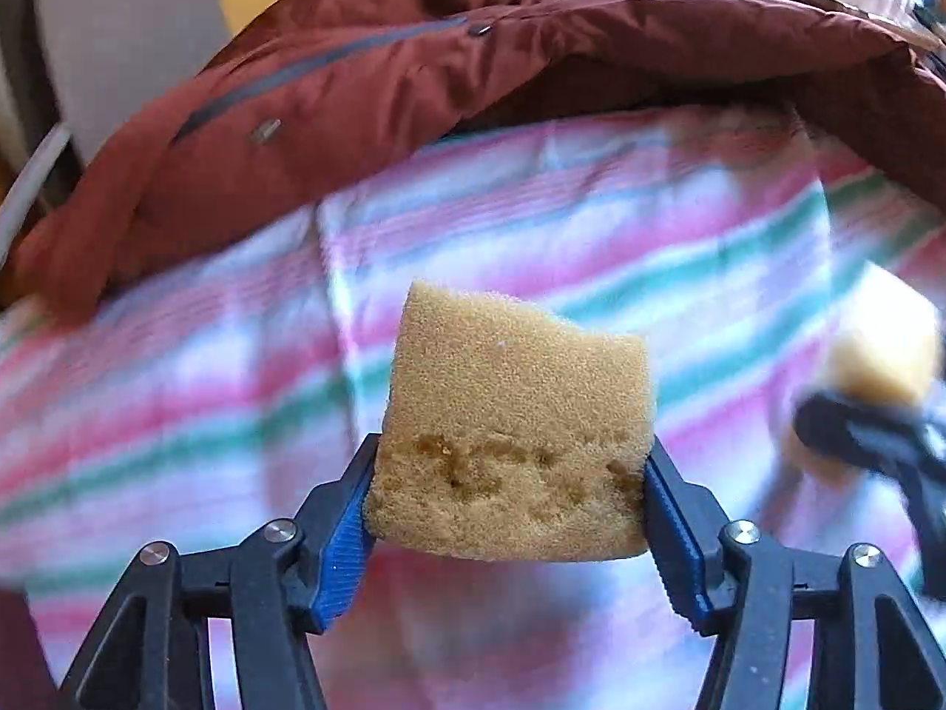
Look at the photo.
> Need the closer of the tan sponge at x=513, y=395 and the striped bedsheet at x=595, y=218 to the camera.
tan sponge
> Does the tan sponge at x=513, y=395 surpass 3.3 centimeters in width?
Yes.
